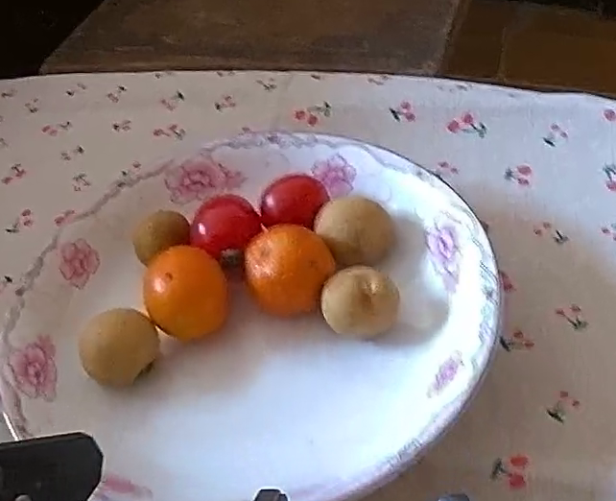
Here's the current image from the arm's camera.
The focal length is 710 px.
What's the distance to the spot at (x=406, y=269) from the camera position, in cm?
28.2
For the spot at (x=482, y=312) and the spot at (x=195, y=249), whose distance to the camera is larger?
spot at (x=195, y=249)
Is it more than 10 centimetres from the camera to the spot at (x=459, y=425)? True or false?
true
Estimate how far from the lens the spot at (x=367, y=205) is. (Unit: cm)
28.2
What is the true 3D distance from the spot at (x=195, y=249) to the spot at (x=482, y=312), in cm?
11.0
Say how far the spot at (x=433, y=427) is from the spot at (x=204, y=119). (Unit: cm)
25.0
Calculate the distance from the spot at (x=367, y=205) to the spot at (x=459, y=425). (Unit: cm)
9.3
